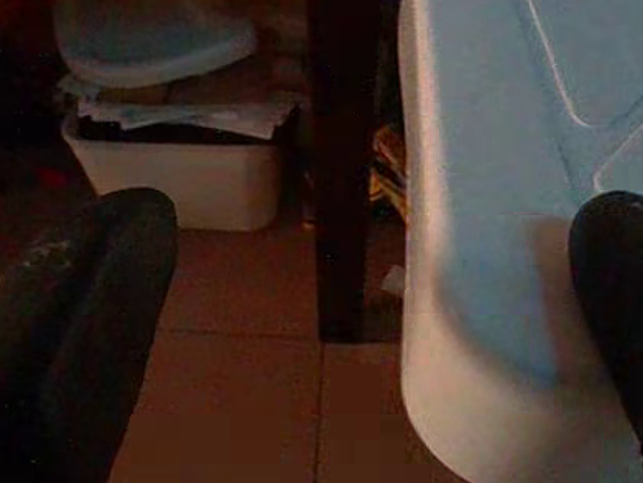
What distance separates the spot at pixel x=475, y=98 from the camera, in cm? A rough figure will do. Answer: 14 centimeters
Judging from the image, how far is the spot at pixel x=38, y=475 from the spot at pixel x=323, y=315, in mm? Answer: 765 millimeters
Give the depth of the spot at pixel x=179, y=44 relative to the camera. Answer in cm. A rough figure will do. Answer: 87 centimeters
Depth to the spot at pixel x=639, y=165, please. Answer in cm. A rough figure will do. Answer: 13 centimeters
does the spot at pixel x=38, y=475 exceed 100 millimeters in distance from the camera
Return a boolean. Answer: false
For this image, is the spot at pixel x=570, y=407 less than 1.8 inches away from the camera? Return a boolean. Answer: false
